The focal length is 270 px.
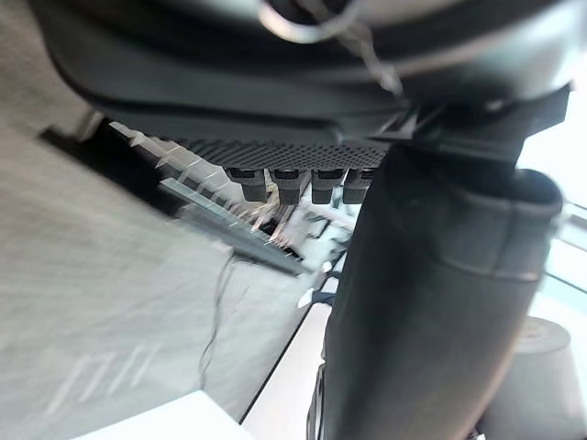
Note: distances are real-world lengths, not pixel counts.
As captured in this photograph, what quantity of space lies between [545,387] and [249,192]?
0.370m

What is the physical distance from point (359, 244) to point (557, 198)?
3.5 cm

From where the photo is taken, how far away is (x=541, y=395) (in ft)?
0.962

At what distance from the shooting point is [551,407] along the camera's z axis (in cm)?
29.2

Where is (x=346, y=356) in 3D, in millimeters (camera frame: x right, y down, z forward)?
(9, 29, 66)

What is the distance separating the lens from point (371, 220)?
0.060 m

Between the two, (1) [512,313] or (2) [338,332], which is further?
(2) [338,332]

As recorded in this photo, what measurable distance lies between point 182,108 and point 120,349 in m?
1.405

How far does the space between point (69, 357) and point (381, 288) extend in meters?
1.266

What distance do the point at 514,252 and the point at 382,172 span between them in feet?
0.091

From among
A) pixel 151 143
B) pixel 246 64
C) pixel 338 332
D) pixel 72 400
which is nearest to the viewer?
pixel 246 64

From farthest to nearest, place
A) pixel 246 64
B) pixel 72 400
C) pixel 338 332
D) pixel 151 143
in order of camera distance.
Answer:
pixel 72 400 → pixel 151 143 → pixel 338 332 → pixel 246 64

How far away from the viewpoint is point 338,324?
7.1 cm

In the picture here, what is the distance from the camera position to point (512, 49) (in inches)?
1.50

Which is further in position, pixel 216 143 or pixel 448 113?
pixel 216 143

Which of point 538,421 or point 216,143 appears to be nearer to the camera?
point 216,143

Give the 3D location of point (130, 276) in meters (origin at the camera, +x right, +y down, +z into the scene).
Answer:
(-0.644, 0.153, 1.001)

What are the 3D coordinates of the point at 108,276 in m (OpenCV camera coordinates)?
(-0.665, 0.141, 0.919)

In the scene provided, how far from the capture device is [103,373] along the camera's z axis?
110.1 cm

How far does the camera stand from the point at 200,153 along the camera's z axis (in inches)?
3.32

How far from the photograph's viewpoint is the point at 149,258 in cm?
104.3

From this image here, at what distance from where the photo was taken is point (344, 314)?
6.9 centimetres
